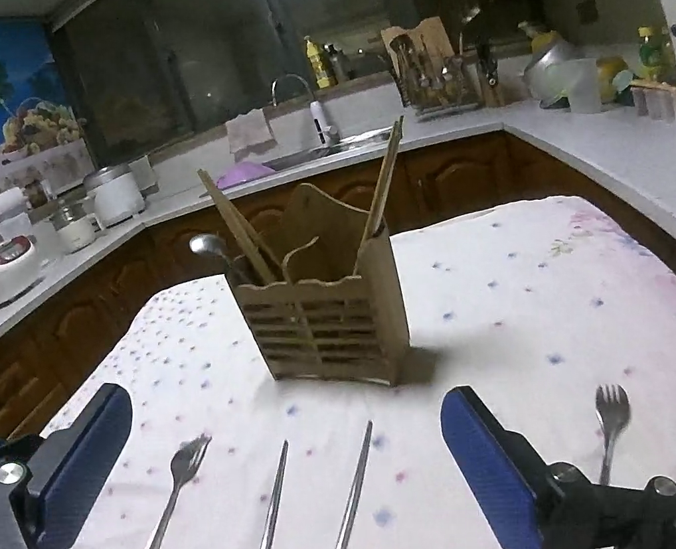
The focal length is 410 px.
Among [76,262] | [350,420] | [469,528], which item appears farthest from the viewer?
[76,262]

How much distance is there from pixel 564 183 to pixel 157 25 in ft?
7.106

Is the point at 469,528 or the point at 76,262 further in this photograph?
the point at 76,262

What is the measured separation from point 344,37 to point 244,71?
1.782 feet

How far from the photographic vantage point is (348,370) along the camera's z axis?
15.08 inches

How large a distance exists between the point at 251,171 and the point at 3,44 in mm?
1711

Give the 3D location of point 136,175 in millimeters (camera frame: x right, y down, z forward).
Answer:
(-1084, -546, 1989)

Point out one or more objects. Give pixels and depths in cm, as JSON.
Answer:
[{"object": "wooden utensil holder", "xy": [325, 326], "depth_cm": 36.5}, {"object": "steel fork", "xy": [172, 496], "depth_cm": 29.6}]

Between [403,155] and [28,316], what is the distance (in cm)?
127.8

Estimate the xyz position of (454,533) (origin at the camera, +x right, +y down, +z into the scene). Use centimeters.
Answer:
(8.0, 16.3, 21.7)

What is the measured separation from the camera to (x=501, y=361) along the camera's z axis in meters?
0.348

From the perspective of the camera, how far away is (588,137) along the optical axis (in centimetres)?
73.8

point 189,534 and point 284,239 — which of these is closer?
point 189,534

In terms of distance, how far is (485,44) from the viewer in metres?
1.345

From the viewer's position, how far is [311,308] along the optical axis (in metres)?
0.361

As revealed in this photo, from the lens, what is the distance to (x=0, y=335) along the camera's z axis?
82.9cm

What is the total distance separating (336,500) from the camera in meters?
0.268

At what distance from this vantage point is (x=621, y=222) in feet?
1.677
